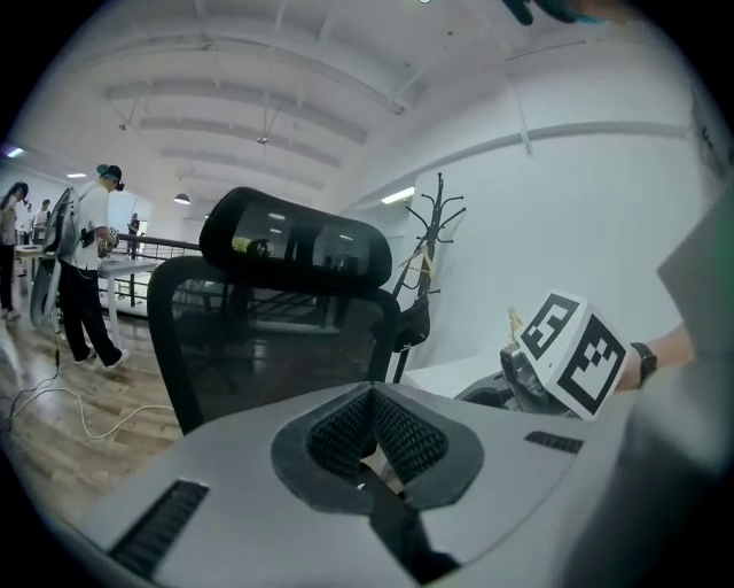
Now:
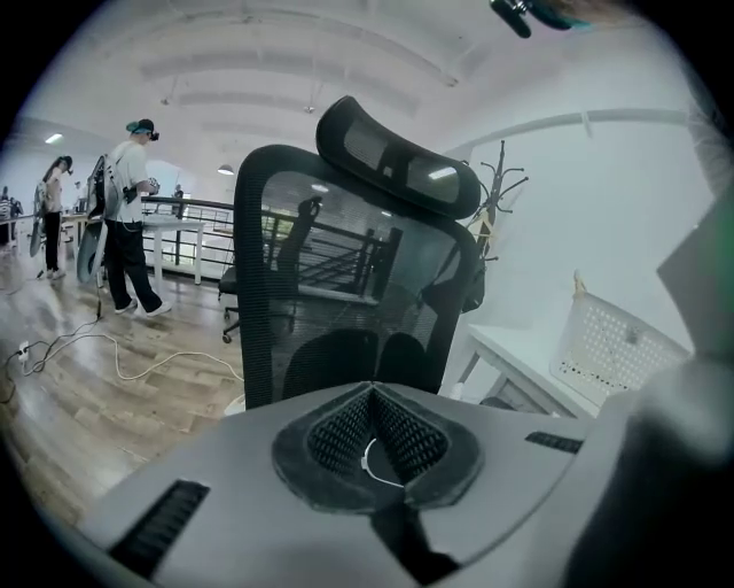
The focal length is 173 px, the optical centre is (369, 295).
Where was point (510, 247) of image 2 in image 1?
[453, 278]
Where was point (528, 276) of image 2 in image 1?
[471, 304]
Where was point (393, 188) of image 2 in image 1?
[291, 285]
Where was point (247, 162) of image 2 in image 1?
[153, 289]
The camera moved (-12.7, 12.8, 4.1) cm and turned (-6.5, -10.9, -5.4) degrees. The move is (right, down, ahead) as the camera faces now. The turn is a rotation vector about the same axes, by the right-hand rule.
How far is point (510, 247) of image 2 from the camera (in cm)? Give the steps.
In image 1: (453, 278)
Lens distortion: too large to triangulate
Estimated depth: about 88.4 cm
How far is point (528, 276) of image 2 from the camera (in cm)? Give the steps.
In image 1: (471, 304)
Lens distortion: too large to triangulate
Estimated depth: about 77.2 cm
